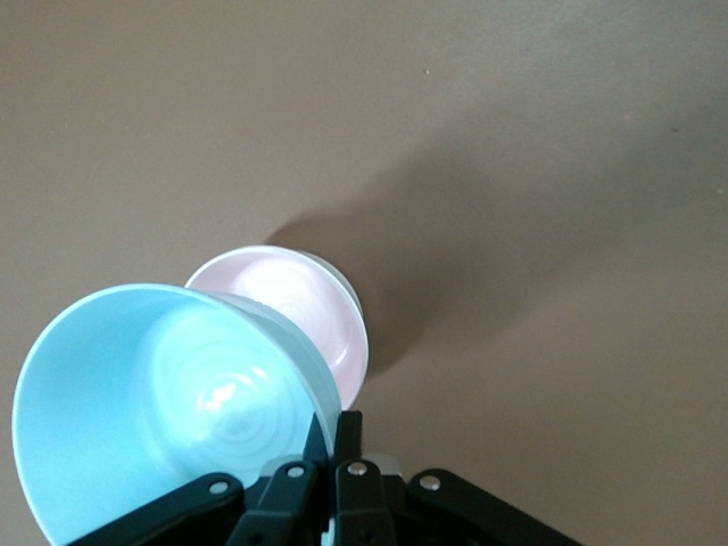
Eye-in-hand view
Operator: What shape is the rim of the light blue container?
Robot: The rim of the light blue container is round.
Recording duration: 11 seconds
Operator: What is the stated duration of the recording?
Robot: The stated duration of the recording is 11 seconds.
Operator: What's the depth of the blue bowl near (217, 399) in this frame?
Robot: 19.2 cm.
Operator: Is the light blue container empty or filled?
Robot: It is empty.
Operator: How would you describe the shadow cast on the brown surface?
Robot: The shadow is dark with soft, blurred edges.
